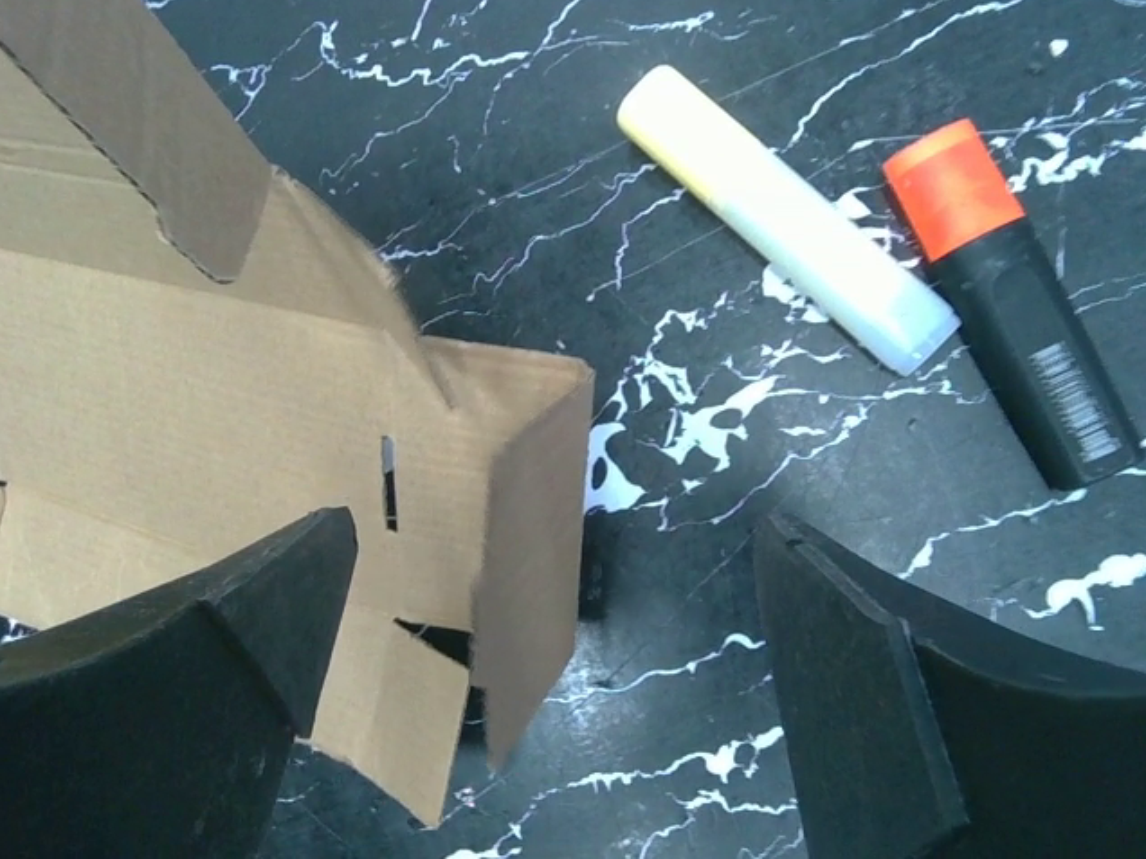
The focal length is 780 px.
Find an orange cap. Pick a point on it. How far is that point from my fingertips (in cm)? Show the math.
Where the fingertips would meet: at (547, 527), depth: about 14.9 cm
Orange cap: at (945, 179), depth: about 21.6 cm
Ahead = object depth - fingertip depth = 21.6 - 14.9 = 6.7 cm
Right of the fingertips: about 10.7 cm
Down from the fingertips: about -8.9 cm
Total distance = sqrt(ahead^2 + right^2 + down^2) = sqrt(6.7^2 + 10.7^2 + (-8.9)^2) = 15.4 cm
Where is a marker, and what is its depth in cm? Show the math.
Position in the image: (988, 260)
Opposite edges: (923, 137), (1097, 477)
Apparent span = sqrt((1097 - 923)^2 + (477 - 137)^2) = 382 px
Real span: about 10.4 cm
Depth = focal length * real span / apparent span = 780 * 10.4 / 382 = 21.2 cm
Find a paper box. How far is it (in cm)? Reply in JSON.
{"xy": [123, 337], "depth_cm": 23.1}
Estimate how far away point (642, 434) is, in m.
0.244
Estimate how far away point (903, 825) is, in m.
0.080
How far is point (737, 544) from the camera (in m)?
0.236
